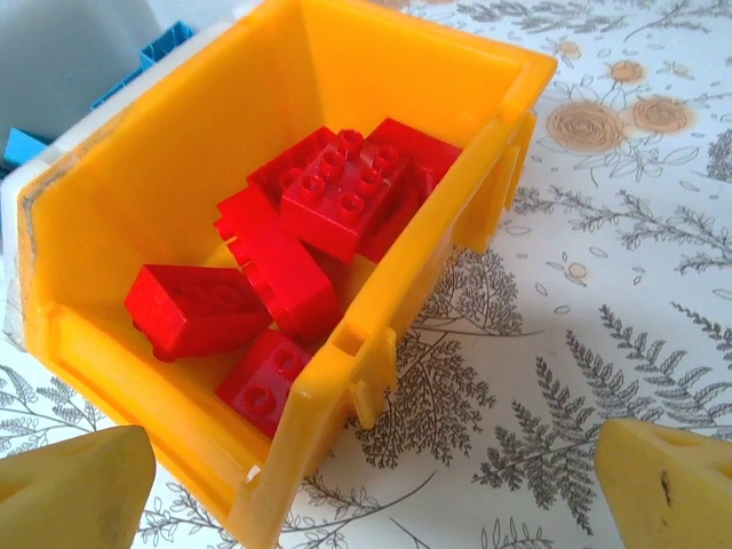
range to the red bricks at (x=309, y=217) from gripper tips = 9 centimeters.
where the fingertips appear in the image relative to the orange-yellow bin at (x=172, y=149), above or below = Below.
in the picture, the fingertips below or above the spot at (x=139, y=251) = Below.
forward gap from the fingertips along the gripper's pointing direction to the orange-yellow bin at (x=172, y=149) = 10 centimeters.
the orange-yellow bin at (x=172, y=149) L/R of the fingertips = Left.
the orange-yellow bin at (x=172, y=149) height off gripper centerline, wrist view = Up 4 centimeters.
